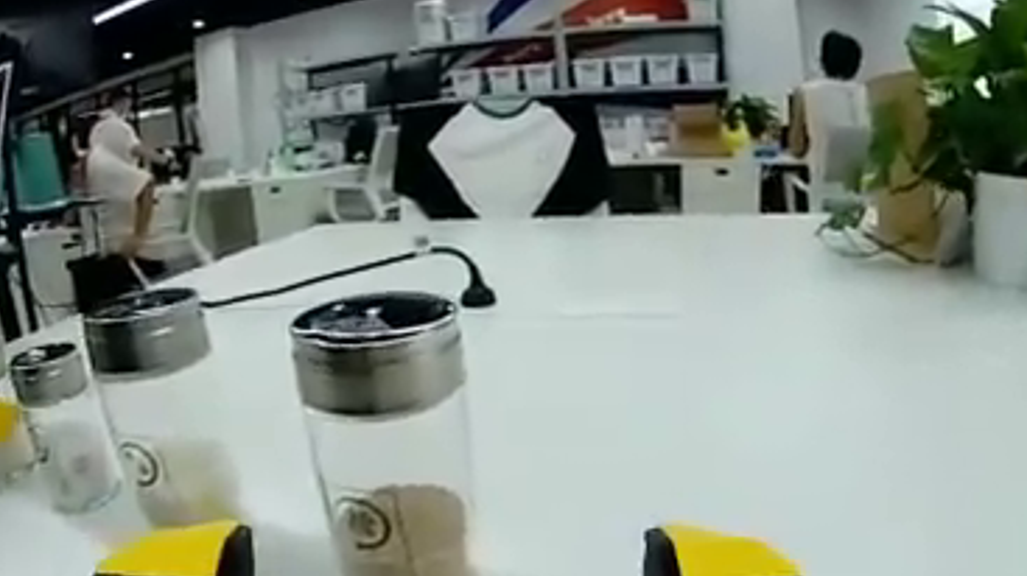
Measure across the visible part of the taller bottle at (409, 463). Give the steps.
Actual size ≈ 5.0 cm
Opposite edges: (315, 473), (471, 458)
Apparent size = sqrt((471 - 315)^2 + (473 - 458)^2) = 157 px
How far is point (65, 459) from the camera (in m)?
0.258
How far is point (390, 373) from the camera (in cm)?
16.3
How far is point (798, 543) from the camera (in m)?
0.202
